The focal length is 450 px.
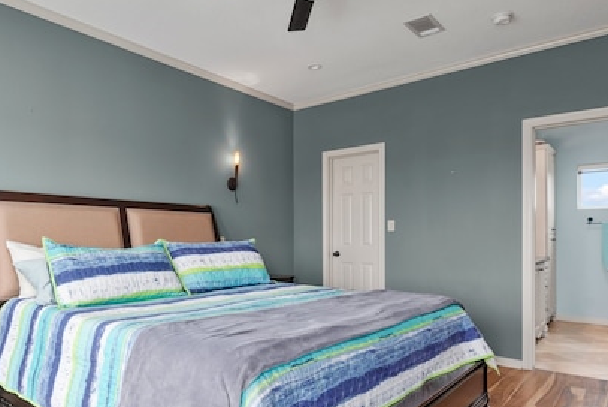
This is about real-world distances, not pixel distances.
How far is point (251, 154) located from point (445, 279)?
90.6 inches

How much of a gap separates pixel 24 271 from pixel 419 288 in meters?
3.53

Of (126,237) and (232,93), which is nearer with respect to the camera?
(126,237)

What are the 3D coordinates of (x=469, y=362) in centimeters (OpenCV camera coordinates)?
(89, 88, 256)

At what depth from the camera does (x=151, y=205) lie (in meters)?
3.62

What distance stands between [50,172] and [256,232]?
2.32 meters

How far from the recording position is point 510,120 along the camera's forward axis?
425 centimetres

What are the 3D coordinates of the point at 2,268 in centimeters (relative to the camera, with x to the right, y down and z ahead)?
(-189, 40, 253)

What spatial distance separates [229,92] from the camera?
4586mm

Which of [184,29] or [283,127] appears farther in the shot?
[283,127]

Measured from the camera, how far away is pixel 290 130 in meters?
5.48

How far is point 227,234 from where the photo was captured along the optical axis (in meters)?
4.47

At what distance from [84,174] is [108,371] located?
1982 millimetres

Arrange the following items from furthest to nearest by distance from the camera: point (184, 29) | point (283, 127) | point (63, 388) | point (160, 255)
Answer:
1. point (283, 127)
2. point (184, 29)
3. point (160, 255)
4. point (63, 388)

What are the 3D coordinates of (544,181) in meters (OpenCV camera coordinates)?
(2.68, -0.22, 5.62)

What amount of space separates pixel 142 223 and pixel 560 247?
5.56 m

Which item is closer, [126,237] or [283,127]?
[126,237]

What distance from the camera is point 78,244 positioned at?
2928mm

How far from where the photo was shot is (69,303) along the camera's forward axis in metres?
2.17

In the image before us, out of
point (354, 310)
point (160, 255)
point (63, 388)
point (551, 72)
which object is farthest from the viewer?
point (551, 72)

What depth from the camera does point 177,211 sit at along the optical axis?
3808mm

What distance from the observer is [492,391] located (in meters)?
3.42

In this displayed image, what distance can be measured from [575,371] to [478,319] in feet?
2.61
